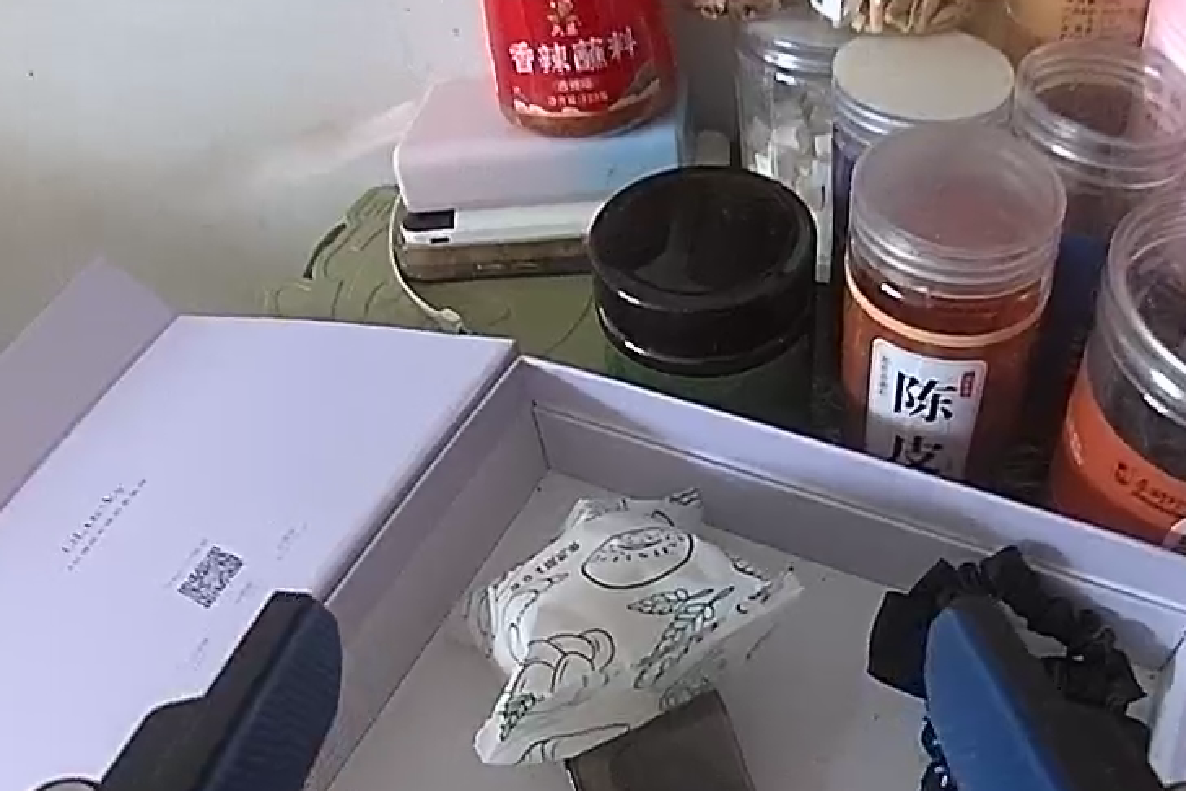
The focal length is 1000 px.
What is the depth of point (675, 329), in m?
0.333
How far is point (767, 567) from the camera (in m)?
0.348
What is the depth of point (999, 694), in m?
0.092
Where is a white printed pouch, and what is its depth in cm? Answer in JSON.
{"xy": [628, 624], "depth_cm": 26.0}
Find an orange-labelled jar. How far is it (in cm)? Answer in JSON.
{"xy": [954, 323], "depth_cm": 28.6}
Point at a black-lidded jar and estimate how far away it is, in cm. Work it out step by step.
Position in the image: (700, 290)
Edge pixels: (594, 291), (811, 300)
Span in the image = sqrt((811 - 594)^2 + (300 - 291)^2) = 217 px
Real span ≈ 7.4 cm
Depth = focal length * real span / span in the image = 1000 * 7.4 / 217 = 34.1 cm
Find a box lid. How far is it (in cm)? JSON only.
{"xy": [129, 515], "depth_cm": 35.7}
